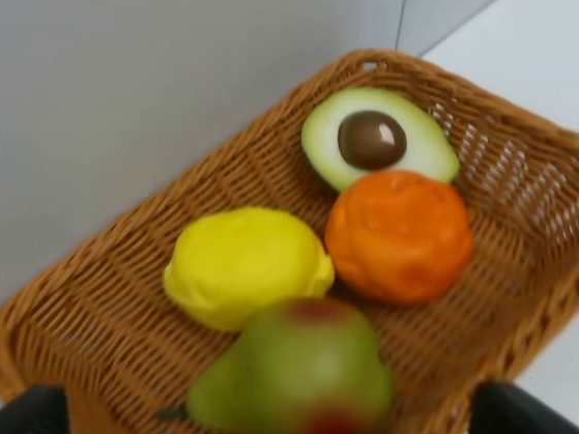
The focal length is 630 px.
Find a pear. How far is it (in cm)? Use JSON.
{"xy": [304, 380], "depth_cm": 23.9}
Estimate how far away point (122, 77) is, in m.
0.26
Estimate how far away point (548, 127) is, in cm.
30.5
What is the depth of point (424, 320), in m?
0.32
